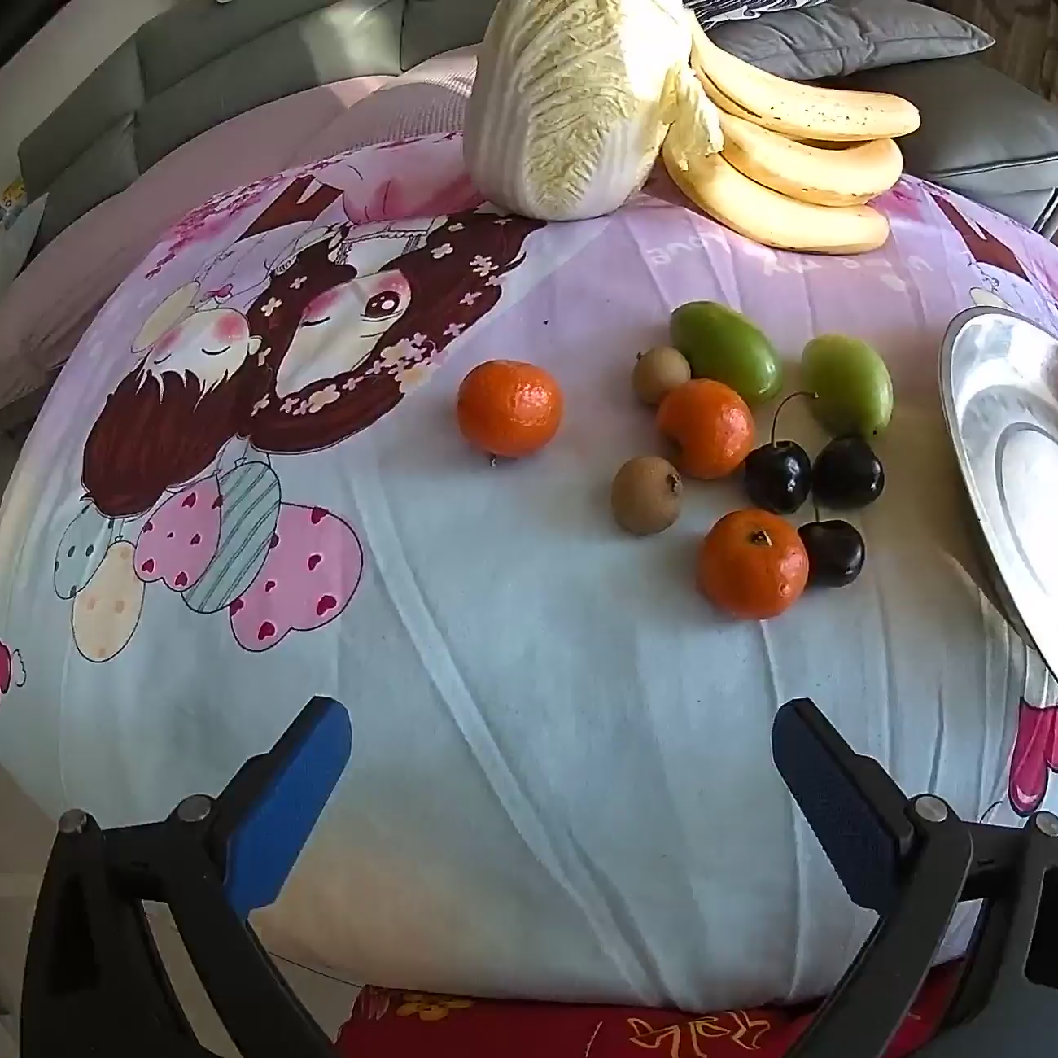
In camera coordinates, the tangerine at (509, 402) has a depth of 16.8 cm.
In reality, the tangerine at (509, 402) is 3.9 cm wide.
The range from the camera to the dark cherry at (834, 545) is 15.4 cm.
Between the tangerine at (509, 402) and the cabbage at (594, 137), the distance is 15.4 cm.
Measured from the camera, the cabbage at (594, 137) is 17.8 cm away.
